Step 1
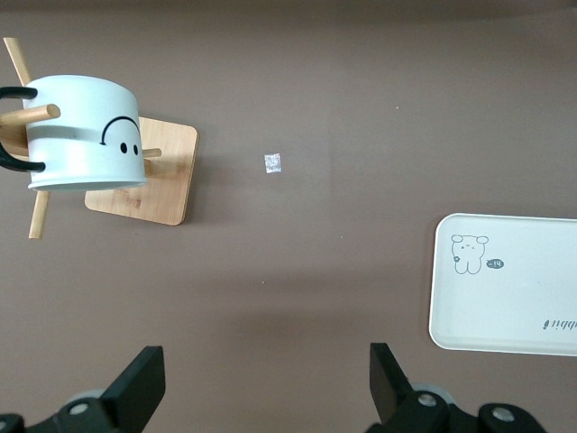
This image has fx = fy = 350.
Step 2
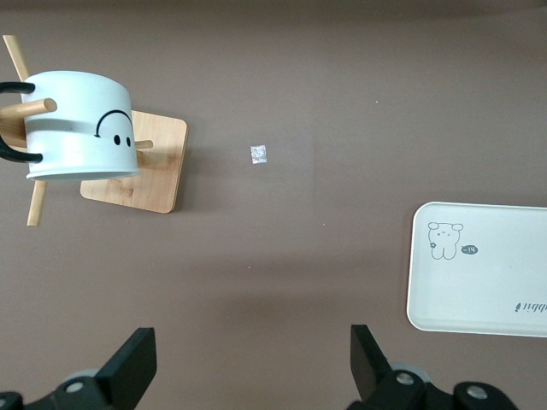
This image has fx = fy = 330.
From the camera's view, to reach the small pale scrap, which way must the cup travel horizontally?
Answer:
Right
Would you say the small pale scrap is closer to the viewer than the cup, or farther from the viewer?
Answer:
Farther
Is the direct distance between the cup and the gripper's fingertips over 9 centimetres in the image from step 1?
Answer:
Yes
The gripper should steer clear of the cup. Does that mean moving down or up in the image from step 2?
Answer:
Down
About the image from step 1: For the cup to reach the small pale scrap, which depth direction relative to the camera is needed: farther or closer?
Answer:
Farther
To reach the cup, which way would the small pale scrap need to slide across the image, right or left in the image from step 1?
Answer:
Left
